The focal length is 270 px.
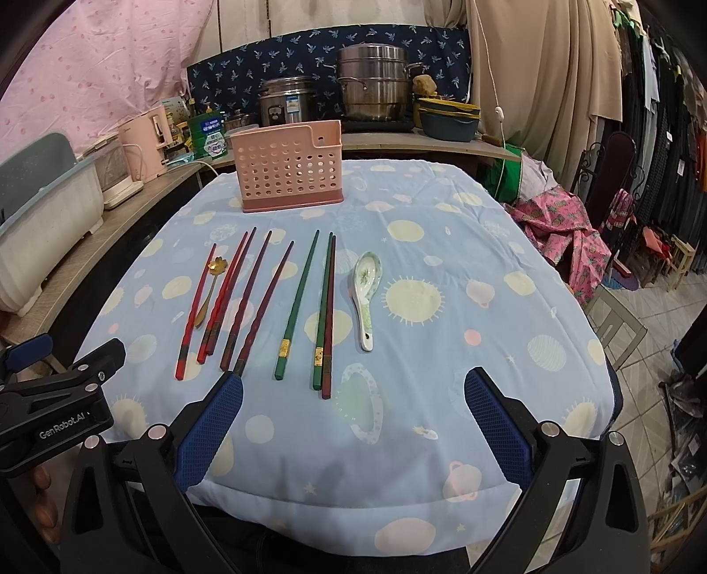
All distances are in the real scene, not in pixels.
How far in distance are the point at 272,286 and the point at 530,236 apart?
2.949 ft

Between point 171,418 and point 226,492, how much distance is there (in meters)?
0.086

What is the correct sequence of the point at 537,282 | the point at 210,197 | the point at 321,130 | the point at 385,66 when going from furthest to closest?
the point at 385,66 → the point at 210,197 → the point at 321,130 → the point at 537,282

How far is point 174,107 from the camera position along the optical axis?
893 millimetres

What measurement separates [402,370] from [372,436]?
2.54 inches

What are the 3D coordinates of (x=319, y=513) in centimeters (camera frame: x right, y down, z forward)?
(-2.5, 15.1, 14.6)

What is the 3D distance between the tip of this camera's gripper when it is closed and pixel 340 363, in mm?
110

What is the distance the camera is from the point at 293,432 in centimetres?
18.9

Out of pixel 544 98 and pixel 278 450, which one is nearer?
pixel 278 450

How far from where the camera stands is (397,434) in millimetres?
187

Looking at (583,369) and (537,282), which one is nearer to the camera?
(583,369)

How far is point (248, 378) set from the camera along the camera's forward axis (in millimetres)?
222

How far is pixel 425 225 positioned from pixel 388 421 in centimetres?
29.9

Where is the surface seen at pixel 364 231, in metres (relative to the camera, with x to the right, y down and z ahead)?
(0.013, -0.095, 0.388)

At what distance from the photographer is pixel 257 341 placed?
0.252m

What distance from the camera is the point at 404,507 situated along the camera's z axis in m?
0.147

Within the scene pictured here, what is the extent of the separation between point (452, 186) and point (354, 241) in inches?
12.37

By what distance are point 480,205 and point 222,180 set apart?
0.631 m

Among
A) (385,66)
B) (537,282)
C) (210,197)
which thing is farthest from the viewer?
(385,66)

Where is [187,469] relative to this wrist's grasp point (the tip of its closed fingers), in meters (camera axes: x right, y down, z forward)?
(-0.052, 0.016, -0.070)

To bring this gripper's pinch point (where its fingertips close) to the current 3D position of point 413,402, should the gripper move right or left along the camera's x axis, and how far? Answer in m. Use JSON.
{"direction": "right", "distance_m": 0.046}

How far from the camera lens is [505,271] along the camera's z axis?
320mm

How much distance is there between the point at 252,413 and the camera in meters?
0.198

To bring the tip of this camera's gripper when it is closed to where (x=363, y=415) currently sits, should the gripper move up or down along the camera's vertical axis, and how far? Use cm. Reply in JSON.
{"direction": "down", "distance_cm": 5.6}

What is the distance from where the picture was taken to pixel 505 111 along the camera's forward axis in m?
0.937

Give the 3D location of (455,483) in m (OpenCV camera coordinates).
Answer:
(0.073, 0.136, 0.155)

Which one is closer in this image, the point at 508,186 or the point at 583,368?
the point at 583,368
